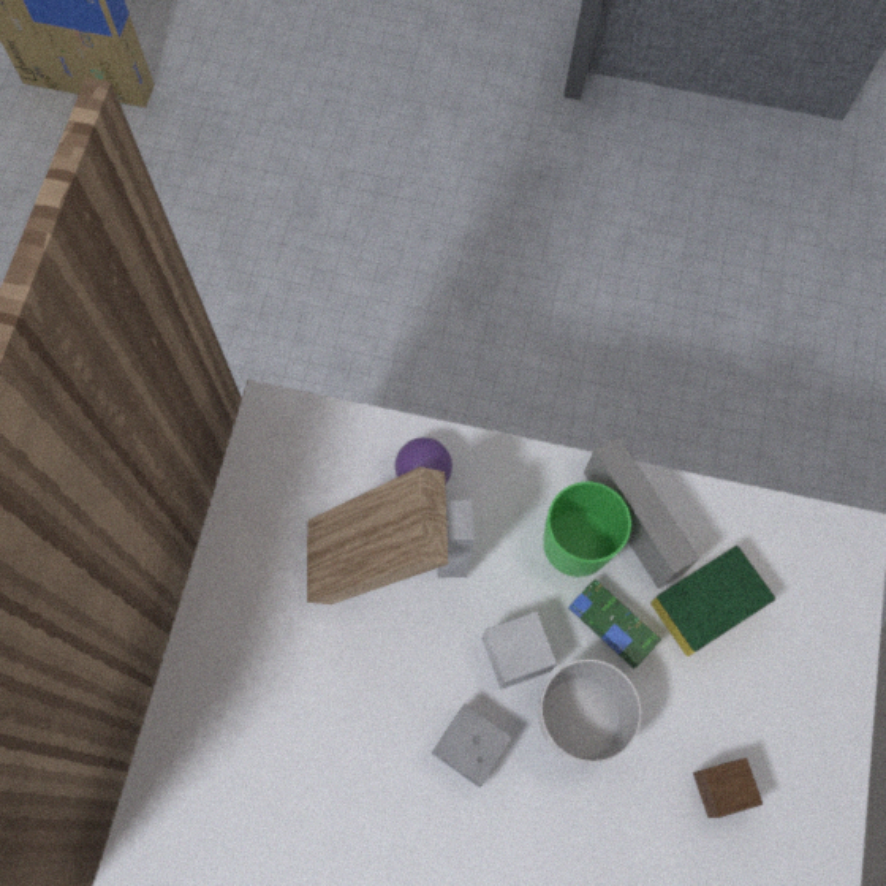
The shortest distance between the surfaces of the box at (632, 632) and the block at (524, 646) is 4.4 centimeters.
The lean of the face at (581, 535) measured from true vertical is 90 deg.
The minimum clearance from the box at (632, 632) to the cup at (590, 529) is 0.7 centimeters.
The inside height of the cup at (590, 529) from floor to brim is 8.8 centimeters.
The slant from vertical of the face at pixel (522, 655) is 90 deg.
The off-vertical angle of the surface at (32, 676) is 0 deg.
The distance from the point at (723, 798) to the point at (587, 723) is 15.8 centimeters.
